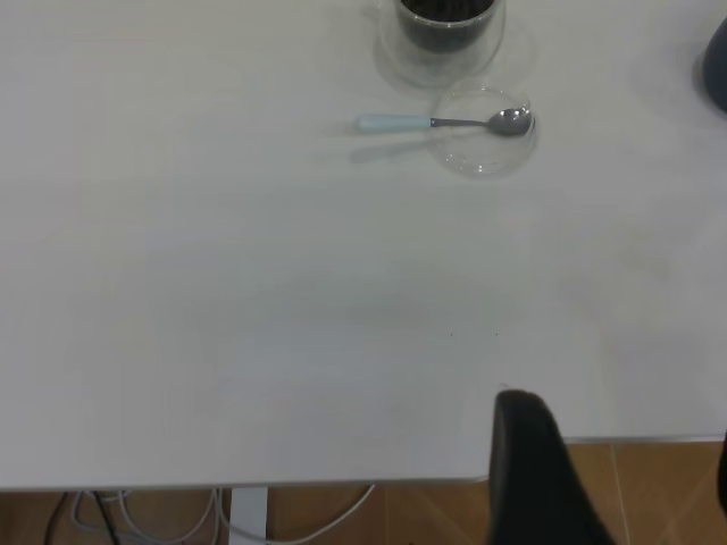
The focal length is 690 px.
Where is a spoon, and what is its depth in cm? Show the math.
Location: (511, 122)
Edges: (354, 122), (531, 122)
Size in pixels = 531 - 354 = 177 px
Actual size: about 14.1 cm
Depth = focal length * actual size / size in pixels = 690 * 14.1 / 177 = 55.0 cm
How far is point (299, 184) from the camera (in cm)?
54.6
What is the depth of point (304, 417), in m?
0.47
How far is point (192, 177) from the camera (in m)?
0.55
